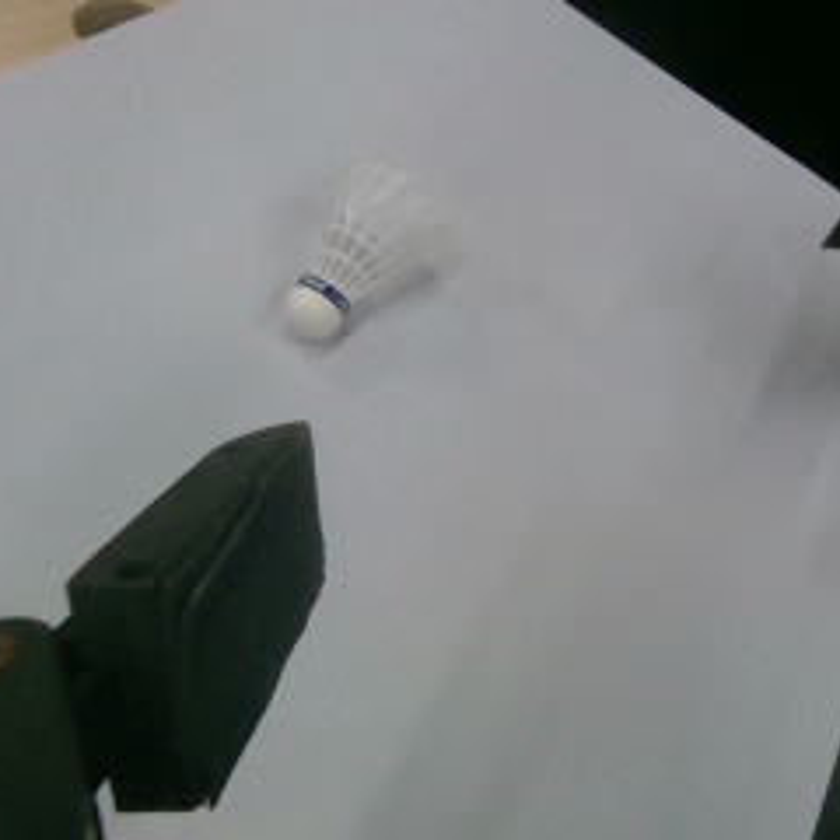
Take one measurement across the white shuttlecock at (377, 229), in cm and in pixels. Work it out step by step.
Real size ≈ 7.3 cm
Opposite edges: (289, 287), (427, 197)
Size in pixels = √((427 - 289)² + (287 - 197)²) = 165 px
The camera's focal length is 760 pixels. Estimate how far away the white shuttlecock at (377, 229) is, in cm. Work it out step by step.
Depth = focal length · real size / size in pixels = 760 · 7.3 / 165 = 33.6 cm
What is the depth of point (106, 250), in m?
0.33
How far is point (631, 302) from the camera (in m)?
0.42
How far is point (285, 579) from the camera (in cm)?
8.6
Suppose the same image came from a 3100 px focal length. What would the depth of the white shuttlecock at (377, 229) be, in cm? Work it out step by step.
Depth = focal length · real size / size in pixels = 3100 · 7.3 / 165 = 137.2 cm
